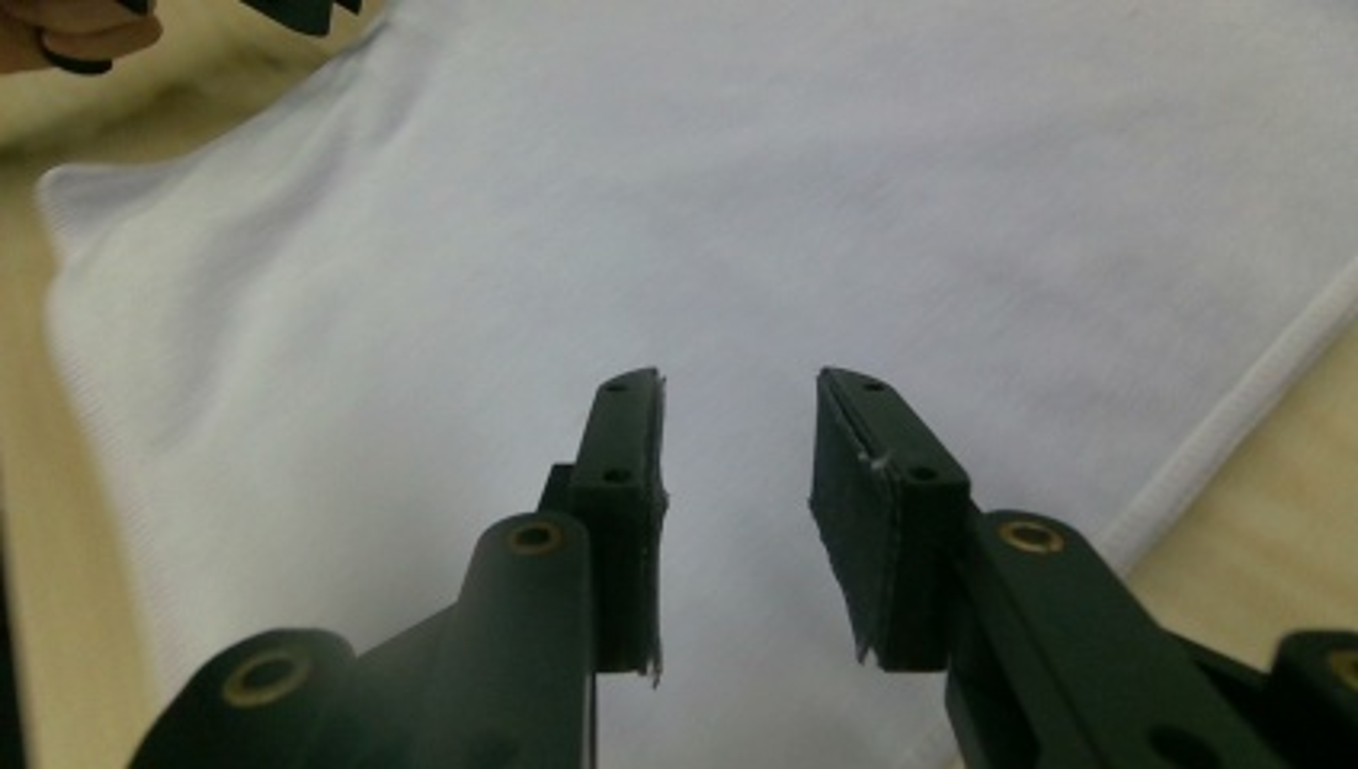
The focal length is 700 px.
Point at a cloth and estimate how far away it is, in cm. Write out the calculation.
Position in the image: (997, 203)
Opposite edges: (72, 384), (1285, 384)
Size in pixels = 1285 - 72 = 1213 px
Actual size ~ 35.2 cm
Distance = focal length * actual size / size in pixels = 700 * 35.2 / 1213 = 20.3 cm
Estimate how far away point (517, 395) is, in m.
0.19
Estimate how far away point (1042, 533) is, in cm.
7.0
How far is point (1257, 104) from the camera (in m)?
0.18
